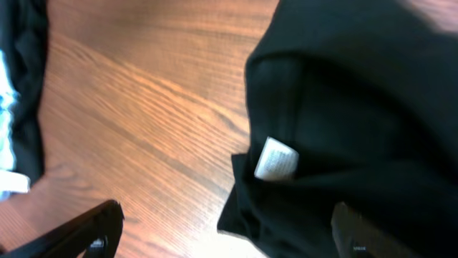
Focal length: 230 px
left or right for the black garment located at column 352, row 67 right
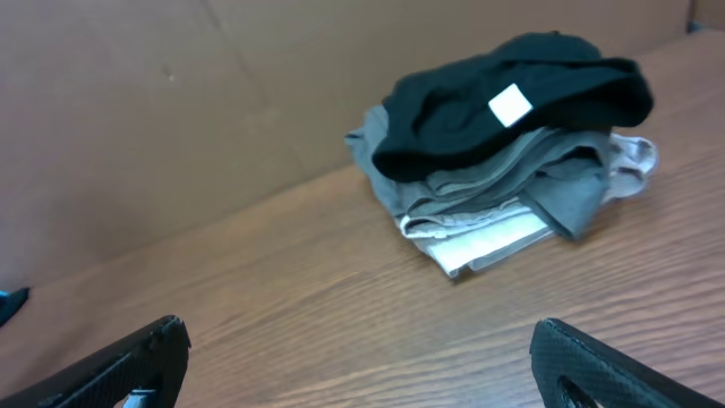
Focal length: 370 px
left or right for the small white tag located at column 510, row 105 right
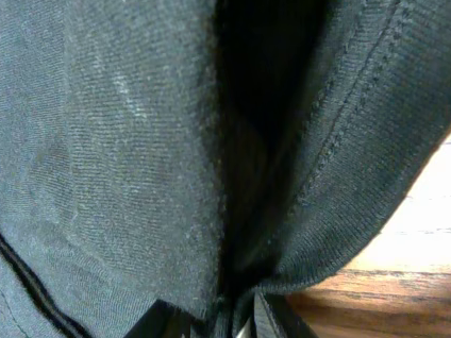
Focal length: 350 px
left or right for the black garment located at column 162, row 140 left
